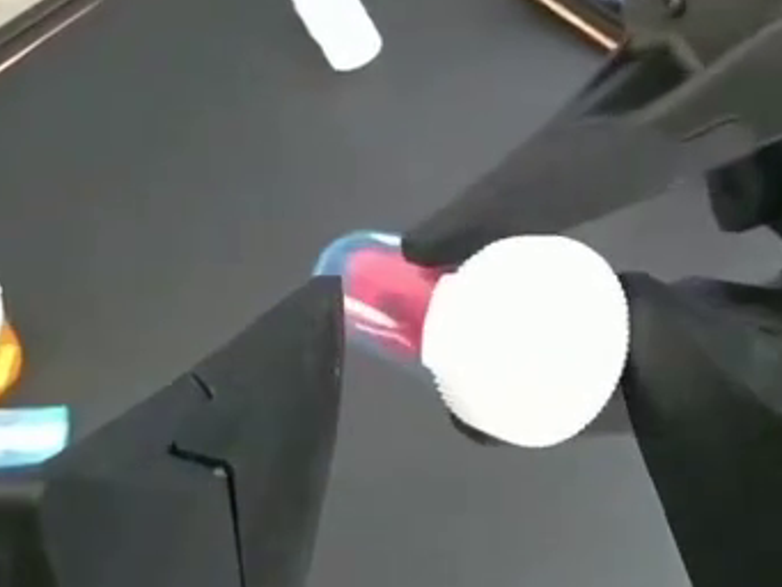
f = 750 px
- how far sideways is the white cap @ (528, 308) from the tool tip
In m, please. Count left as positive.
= -0.002
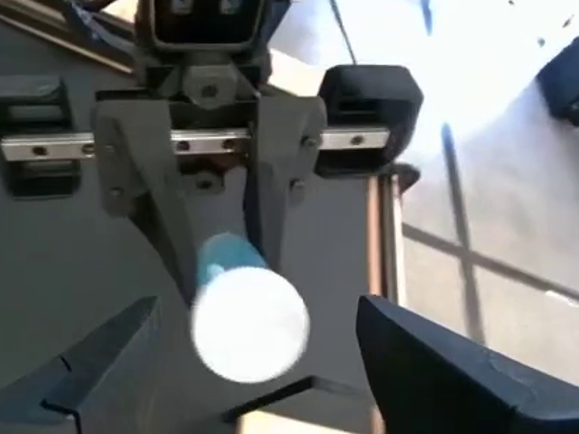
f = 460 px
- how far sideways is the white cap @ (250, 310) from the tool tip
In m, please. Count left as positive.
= 0.006
